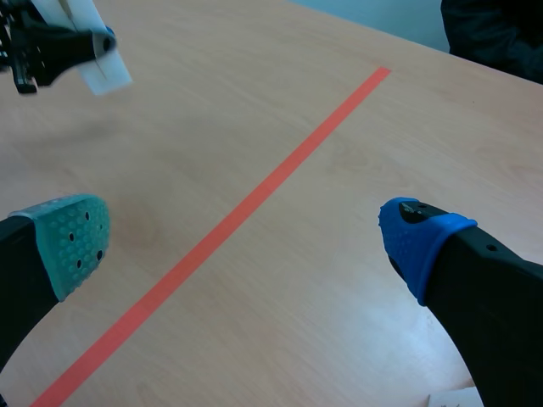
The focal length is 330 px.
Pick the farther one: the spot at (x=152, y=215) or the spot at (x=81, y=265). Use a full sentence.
Of the two, the spot at (x=152, y=215) and the spot at (x=81, y=265), the farther is the spot at (x=152, y=215).

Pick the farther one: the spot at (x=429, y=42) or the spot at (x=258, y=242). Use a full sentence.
Of the two, the spot at (x=429, y=42) and the spot at (x=258, y=242), the farther is the spot at (x=429, y=42).

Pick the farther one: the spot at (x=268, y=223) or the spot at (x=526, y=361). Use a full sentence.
Of the two, the spot at (x=268, y=223) and the spot at (x=526, y=361), the farther is the spot at (x=268, y=223).

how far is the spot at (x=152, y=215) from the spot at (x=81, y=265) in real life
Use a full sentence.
The vector from the spot at (x=81, y=265) to the spot at (x=152, y=215) has a length of 11.3 in.

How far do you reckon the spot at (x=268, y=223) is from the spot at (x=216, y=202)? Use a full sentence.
Measured in 3D, the distance from the spot at (x=268, y=223) to the spot at (x=216, y=202) is 2.7 in.

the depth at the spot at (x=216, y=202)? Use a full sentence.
From where the picture was taken, the spot at (x=216, y=202) is about 15.3 in away.

